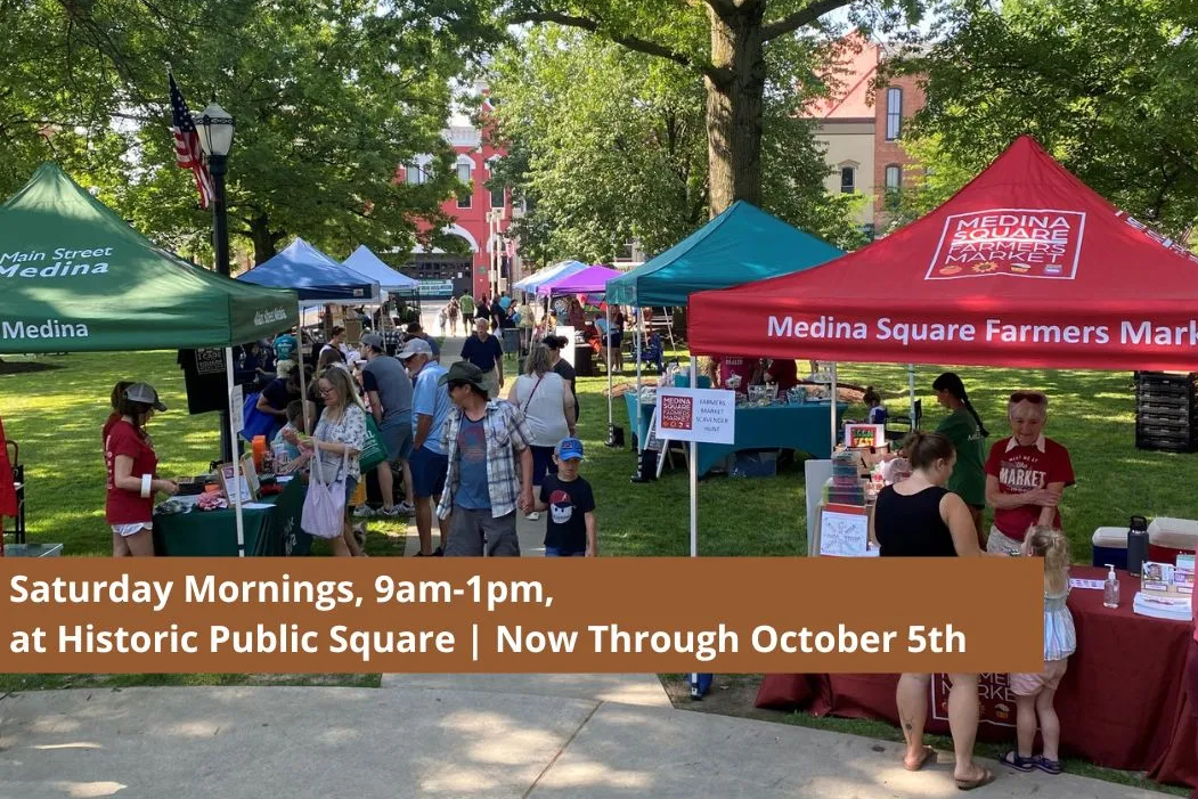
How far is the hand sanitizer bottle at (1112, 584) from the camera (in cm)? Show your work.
Endpoints: (1111, 565), (1109, 608)
Physical span ≈ 20.6 cm
Span in the image = √((1111 − 1109)² + (608 − 565)²) = 43 px
Focal length ≈ 1030 px
Distance from the camera = focal length × physical span / span in the image = 1030 × 20.6 / 43 = 493.4 cm
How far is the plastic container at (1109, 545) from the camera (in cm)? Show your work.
Endpoints: (1117, 526), (1117, 568)
Physical span ≈ 24.3 cm
Span in the image = 568 − 526 = 42 px
Distance from the camera = focal length × physical span / span in the image = 1030 × 24.3 / 42 = 595.9 cm
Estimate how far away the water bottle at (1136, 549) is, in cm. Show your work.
Endpoints: (1139, 515), (1137, 574)
Physical span ≈ 31.8 cm
Span in the image = √((1139 − 1137)² + (574 − 515)²) = 59 px
Distance from the camera = focal length × physical span / span in the image = 1030 × 31.8 / 59 = 555.2 cm
